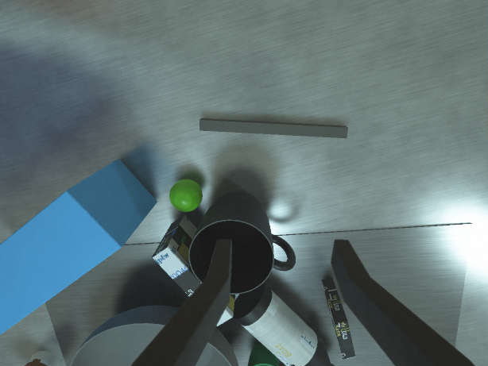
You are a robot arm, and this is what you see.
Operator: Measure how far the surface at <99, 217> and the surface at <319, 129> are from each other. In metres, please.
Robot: 0.25
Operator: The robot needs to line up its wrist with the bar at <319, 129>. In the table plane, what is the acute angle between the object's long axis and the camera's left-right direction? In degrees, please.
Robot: 2
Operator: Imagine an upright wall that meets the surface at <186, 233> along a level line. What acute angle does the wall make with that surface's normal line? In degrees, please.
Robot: 90
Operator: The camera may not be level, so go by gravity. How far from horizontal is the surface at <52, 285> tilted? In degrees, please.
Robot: 0
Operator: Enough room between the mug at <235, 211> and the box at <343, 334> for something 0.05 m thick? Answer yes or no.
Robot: Yes.
